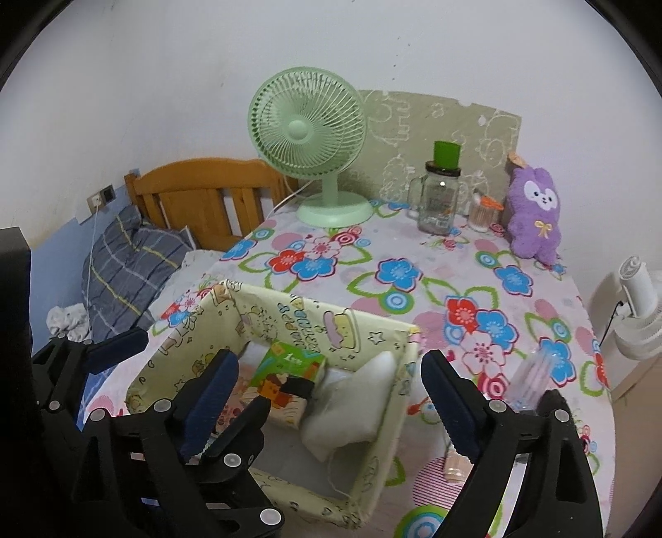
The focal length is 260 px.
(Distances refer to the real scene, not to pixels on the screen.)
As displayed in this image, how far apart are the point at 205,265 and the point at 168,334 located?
304 mm

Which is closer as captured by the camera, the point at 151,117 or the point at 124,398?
the point at 124,398

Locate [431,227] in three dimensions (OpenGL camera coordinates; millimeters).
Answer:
(206, 114, -478)

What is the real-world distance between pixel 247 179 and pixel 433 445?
2.505ft

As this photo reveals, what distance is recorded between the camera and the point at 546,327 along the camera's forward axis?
11.06 inches

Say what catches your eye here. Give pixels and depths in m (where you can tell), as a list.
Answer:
- glass mug jar (440, 198)
- green fan (310, 140): 0.374 m
- white fan (637, 314)
- yellow cartoon-print fabric box (232, 314): 0.255 m
- purple plush bunny (536, 215): 0.378 m

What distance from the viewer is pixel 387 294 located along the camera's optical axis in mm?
363

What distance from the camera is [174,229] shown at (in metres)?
0.978

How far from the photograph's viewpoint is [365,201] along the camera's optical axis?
57.0cm

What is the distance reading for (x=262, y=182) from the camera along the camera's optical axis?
681 millimetres

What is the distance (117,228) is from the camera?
85.3 cm

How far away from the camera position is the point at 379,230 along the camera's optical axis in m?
0.506

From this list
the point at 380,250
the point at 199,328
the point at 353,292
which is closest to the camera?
the point at 199,328

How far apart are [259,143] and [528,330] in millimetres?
556

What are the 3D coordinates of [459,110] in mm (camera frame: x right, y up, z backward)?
(291, 385, -414)

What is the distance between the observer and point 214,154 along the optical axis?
707mm

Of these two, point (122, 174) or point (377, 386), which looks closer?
point (377, 386)

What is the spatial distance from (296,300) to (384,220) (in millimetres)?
384
